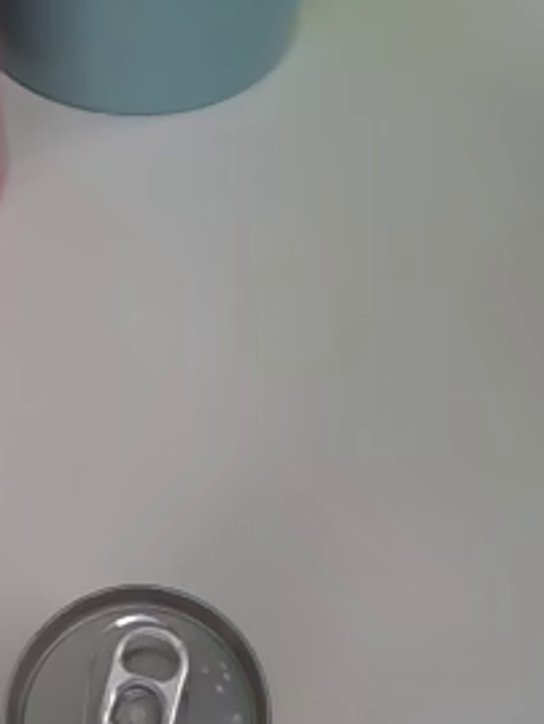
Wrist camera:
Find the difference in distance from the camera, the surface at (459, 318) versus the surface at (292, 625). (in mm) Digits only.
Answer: 70
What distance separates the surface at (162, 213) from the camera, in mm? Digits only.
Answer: 413
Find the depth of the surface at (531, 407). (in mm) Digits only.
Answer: 377
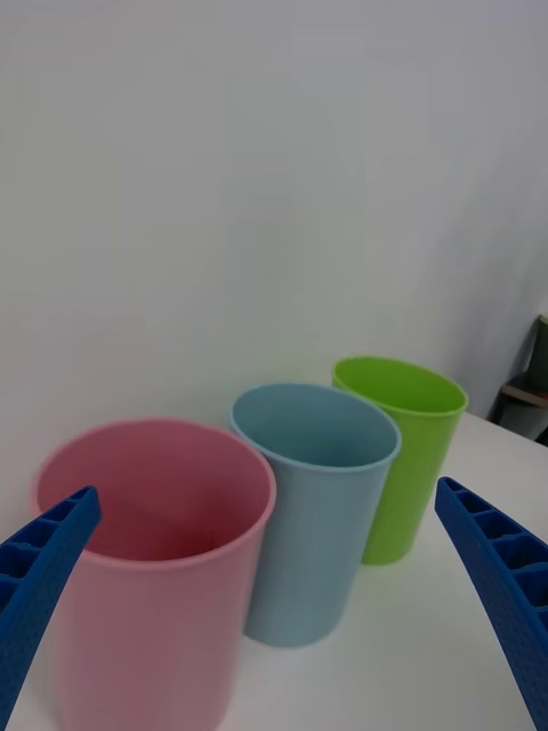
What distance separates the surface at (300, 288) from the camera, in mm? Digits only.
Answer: 588
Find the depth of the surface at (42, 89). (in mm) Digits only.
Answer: 313
